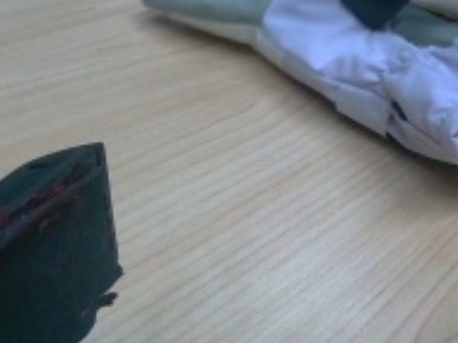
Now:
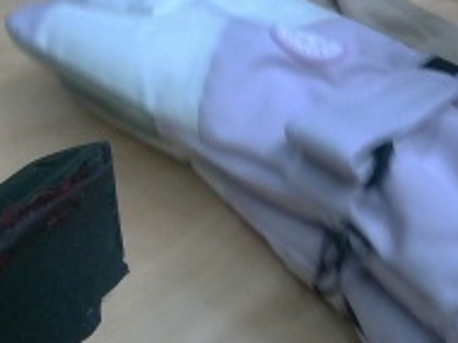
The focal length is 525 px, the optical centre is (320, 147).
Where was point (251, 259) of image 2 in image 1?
[317, 122]
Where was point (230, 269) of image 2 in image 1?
[299, 128]
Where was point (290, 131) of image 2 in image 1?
moved
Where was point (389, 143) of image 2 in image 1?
moved
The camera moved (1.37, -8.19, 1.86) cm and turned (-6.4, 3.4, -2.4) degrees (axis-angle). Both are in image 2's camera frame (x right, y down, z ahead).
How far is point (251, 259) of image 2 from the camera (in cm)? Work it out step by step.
Match in image 1: (317, 122)
Lens distortion: small
With the camera's turn undone = (317, 122) rotated by (6.4, -3.4, 2.4) degrees = (288, 62)
Parallax in y = 62 - 259 = -197 px
Pixels from centre = 62 - 147 = -85 px
Depth = (focal length × move down - pixels from centre × move ahead) / parallax = (525 × (-8.19) - (-85) × 1.86) / (-197) = (-4299.75 - (-158.1)) / (-197) = -4141.65 / (-197) = 21.0 cm
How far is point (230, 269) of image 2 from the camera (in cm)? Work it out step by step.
Match in image 1: (299, 128)
Lens distortion: small
With the camera's turn undone = (299, 128) rotated by (6.4, -3.4, 2.4) degrees = (269, 67)
Parallax in y = 67 - 269 = -202 px
Pixels from centre = 67 - 147 = -80 px
Depth = (focal length × move down - pixels from centre × move ahead) / parallax = (525 × (-8.19) - (-80) × 1.86) / (-202) = (-4299.75 - (-148.8)) / (-202) = -4150.95 / (-202) = 20.5 cm
